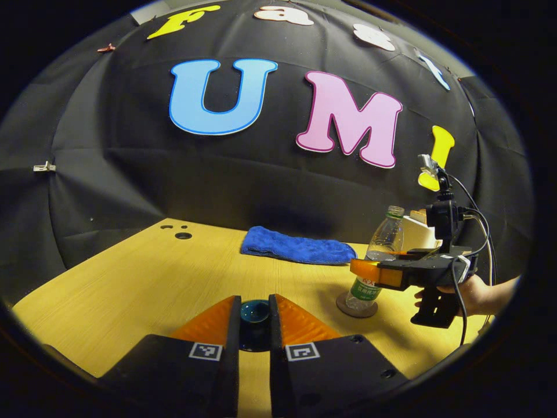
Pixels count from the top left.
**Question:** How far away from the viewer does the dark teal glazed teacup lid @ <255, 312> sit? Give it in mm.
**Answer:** 116 millimetres

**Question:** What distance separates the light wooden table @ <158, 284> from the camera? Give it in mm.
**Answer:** 268 millimetres

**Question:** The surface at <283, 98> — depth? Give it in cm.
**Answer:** 45.9 centimetres

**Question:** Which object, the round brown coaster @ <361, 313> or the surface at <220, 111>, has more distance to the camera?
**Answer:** The surface at <220, 111>

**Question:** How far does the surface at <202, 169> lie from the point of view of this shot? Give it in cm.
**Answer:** 53.3 centimetres

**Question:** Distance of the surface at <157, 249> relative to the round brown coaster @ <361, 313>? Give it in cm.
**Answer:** 50.8 centimetres

